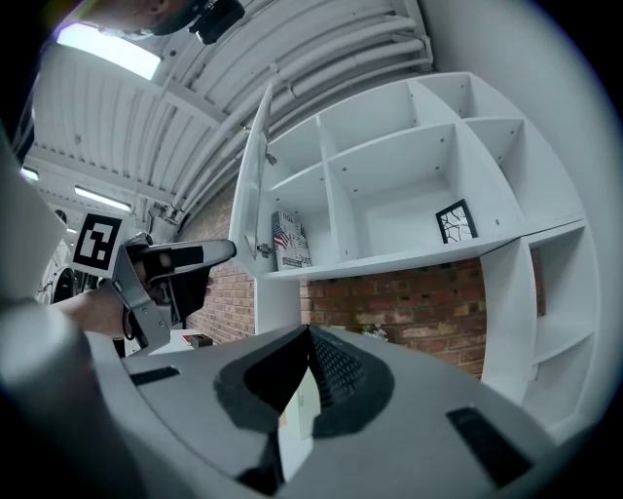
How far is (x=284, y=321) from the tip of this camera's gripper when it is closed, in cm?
46.9

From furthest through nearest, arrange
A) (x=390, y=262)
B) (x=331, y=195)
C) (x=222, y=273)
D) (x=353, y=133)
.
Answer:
(x=222, y=273) > (x=353, y=133) > (x=331, y=195) > (x=390, y=262)

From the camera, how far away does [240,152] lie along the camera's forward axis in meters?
1.22

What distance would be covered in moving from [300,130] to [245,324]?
1.15 m

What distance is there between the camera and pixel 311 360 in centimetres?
9.6

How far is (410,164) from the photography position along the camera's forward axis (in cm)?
38.7

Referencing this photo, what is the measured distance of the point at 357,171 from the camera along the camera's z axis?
0.43 metres

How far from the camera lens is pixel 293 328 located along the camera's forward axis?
101 millimetres

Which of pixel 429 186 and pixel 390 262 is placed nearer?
pixel 390 262

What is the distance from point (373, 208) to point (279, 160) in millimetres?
512

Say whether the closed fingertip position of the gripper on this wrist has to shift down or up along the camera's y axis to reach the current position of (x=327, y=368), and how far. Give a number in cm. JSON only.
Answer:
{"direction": "down", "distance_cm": 2.3}

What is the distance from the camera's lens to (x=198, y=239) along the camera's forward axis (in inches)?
68.29

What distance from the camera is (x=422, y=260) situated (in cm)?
29.7

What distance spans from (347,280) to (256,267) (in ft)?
1.19

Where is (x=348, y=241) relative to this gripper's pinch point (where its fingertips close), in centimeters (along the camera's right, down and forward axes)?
(11.0, -7.7, 30.5)

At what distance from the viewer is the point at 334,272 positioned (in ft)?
1.26

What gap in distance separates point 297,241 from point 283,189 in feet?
0.68

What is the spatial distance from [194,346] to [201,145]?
7.000 feet

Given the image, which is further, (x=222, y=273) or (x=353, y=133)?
(x=222, y=273)

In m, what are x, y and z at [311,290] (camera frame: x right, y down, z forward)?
(0.001, 0.194, 0.675)

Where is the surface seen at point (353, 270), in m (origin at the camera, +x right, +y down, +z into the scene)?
(0.109, 0.054, 0.369)

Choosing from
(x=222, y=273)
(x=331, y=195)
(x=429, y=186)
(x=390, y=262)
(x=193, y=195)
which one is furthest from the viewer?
(x=193, y=195)

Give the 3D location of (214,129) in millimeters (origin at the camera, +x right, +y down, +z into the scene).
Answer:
(-911, -1130, 998)

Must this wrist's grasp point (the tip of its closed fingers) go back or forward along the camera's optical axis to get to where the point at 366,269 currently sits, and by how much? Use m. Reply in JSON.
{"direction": "forward", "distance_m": 0.268}

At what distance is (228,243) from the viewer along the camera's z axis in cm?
17.0

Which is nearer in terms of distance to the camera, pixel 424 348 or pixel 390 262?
pixel 390 262

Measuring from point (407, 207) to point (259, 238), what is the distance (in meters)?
0.54
